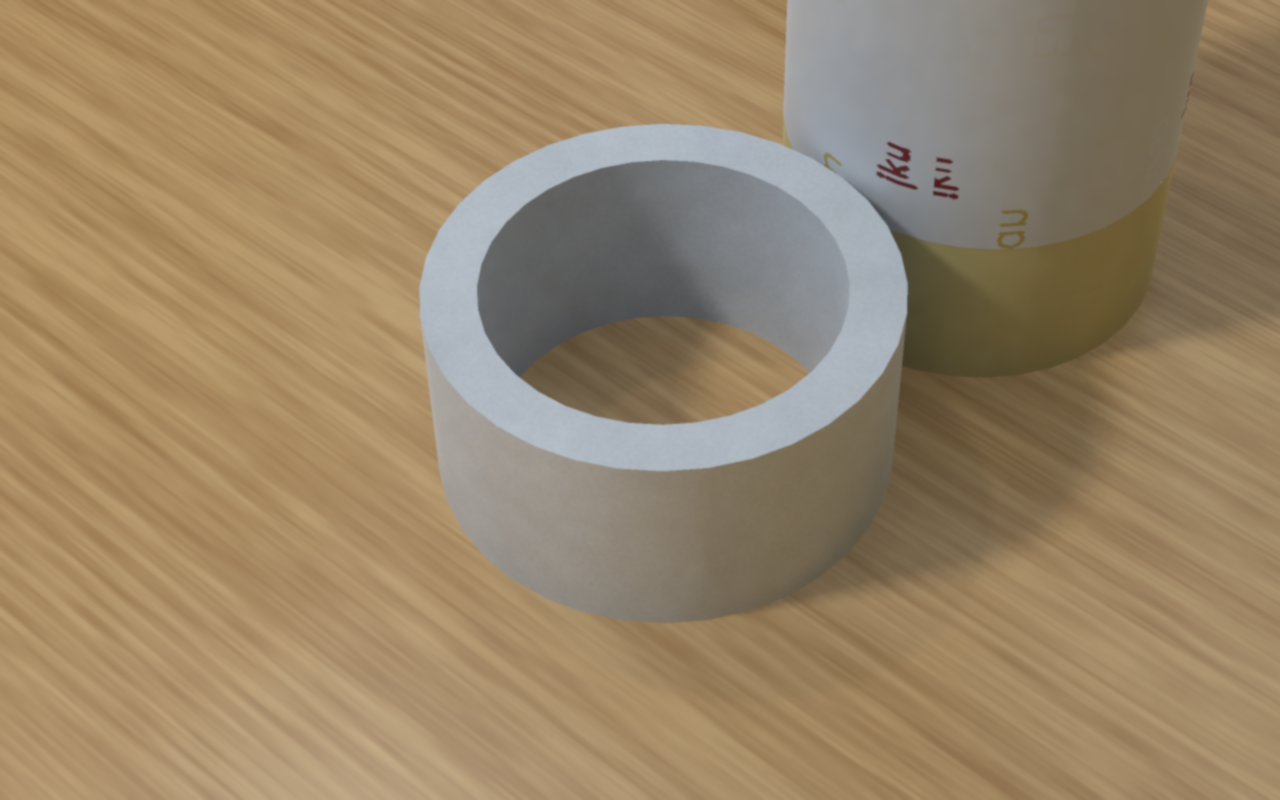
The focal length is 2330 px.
The camera's distance to the spot at pixel (x=338, y=639) comes out to 47.7 centimetres.
The camera's distance to the spot at pixel (x=910, y=388) comes out to 52.0 centimetres.
The camera's distance to the spot at pixel (x=787, y=746) comes out to 45.7 centimetres.
The camera's distance to the spot at pixel (x=61, y=680) comes out to 47.1 centimetres.
The camera's distance to the spot at pixel (x=379, y=493) comes out to 50.3 centimetres.
The camera's distance to the spot at pixel (x=1093, y=35) comes out to 45.2 centimetres.
